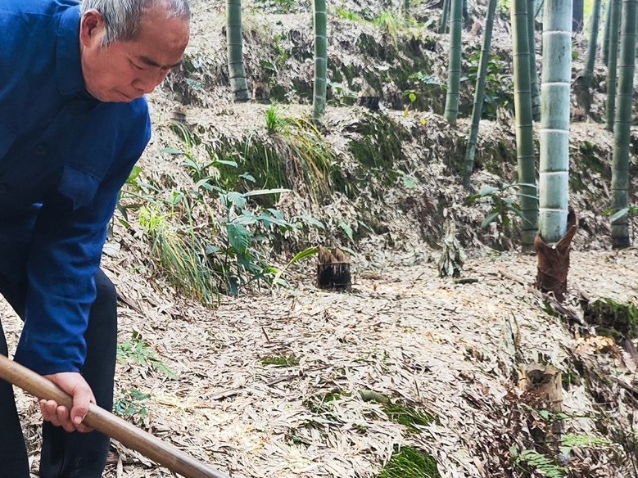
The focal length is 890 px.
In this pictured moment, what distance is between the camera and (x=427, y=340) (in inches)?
154

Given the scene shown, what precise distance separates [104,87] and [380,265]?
4351 mm

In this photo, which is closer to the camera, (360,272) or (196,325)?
(196,325)

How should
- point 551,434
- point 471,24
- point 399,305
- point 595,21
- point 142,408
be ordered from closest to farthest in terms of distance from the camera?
point 142,408 → point 551,434 → point 399,305 → point 595,21 → point 471,24

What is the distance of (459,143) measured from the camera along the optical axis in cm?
826

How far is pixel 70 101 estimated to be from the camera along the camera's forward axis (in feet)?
6.52

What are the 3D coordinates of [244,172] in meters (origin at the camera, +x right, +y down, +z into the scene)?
(-0.49, -0.43, 5.76)

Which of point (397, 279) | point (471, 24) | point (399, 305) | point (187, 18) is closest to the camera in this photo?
point (187, 18)

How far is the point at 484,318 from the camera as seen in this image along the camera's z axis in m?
4.46

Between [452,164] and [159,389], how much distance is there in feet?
17.5

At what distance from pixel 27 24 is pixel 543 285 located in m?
3.83

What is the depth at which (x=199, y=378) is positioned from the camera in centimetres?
330

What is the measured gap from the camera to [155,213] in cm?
452

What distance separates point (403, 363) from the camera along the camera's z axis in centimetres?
356

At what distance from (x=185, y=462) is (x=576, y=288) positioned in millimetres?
3965

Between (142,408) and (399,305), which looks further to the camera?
(399,305)

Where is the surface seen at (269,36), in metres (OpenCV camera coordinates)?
(-0.47, -1.86, 8.34)

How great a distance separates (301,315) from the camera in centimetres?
423

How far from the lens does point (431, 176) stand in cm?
764

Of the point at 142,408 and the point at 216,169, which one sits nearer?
the point at 142,408

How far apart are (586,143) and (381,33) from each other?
2.38 m

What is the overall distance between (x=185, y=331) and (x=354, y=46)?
591 centimetres

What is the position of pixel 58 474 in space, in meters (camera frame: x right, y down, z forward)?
(-0.66, 0.59, 2.15)
